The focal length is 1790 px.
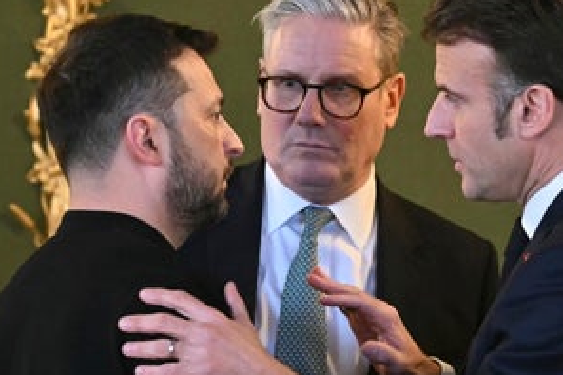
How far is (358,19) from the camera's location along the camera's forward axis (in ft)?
10.1

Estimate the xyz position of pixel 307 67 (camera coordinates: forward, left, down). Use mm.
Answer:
(3031, -43, -202)

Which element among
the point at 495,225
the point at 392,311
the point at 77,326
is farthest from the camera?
the point at 495,225

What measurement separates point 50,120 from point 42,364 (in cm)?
37

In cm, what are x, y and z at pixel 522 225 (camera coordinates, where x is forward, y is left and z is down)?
(257, -35, 5)

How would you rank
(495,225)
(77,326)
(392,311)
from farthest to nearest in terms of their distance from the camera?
1. (495,225)
2. (392,311)
3. (77,326)

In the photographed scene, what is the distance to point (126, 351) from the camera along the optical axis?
2.23 meters

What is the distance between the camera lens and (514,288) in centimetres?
239

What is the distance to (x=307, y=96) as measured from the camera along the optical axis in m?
3.04

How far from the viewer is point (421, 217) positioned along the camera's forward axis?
10.3ft

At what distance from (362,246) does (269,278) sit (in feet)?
0.61

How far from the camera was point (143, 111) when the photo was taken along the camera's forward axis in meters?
2.44

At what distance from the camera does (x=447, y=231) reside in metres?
3.15

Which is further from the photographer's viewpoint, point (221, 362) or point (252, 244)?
point (252, 244)

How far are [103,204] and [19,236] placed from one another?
6.58ft

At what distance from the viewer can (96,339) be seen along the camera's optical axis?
2252 millimetres

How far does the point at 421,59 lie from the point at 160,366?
2.27 meters

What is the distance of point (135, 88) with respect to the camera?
2.44 m

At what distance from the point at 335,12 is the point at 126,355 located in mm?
1014

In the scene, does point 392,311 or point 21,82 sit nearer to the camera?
point 392,311

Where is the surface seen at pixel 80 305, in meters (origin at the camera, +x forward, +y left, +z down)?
(2.27, 0.25, 0.15)

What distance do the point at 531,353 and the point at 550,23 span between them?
1.54ft
